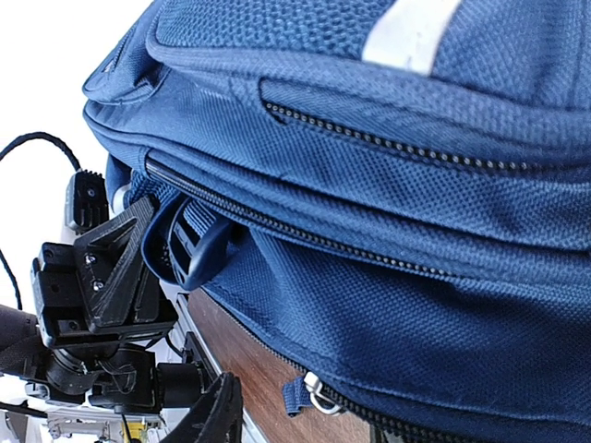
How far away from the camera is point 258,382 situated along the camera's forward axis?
0.908ft

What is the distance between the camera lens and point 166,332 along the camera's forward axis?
20.3cm

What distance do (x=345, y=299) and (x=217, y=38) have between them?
67mm

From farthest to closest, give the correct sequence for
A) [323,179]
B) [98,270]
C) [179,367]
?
[179,367] > [98,270] > [323,179]

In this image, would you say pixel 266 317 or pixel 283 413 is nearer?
pixel 266 317

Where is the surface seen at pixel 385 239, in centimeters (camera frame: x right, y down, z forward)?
(1.7, 0.4, 6.1)

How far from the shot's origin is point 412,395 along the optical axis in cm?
5.6

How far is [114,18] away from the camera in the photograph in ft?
1.266

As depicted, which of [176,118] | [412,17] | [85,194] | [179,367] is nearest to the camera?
[412,17]

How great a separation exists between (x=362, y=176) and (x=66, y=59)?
1.841 ft

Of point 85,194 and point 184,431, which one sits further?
point 85,194

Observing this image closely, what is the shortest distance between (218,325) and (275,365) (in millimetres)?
145

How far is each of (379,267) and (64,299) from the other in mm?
187

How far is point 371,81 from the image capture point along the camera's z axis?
4.8 cm

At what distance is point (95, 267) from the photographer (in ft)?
0.537

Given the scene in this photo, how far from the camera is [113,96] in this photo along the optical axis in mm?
131

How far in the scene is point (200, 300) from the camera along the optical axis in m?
0.447

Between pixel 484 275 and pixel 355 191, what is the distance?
0.031 m

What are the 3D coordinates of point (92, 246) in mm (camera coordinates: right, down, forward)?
(-133, 17, 170)

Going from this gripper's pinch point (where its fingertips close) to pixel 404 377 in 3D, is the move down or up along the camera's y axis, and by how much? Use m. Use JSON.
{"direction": "up", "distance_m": 0.021}

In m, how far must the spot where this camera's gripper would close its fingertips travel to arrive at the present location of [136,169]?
0.108

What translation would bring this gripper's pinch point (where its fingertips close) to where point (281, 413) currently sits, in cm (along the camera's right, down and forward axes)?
(-1.8, 11.5, 14.7)

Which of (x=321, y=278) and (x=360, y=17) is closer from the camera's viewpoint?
(x=360, y=17)

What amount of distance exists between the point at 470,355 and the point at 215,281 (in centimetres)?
8.2

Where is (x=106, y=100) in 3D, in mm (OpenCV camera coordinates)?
(-106, -66, 141)

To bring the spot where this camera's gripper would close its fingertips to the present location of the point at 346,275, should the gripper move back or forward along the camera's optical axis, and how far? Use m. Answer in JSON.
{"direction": "back", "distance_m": 0.020}

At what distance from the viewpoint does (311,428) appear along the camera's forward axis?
0.204 meters
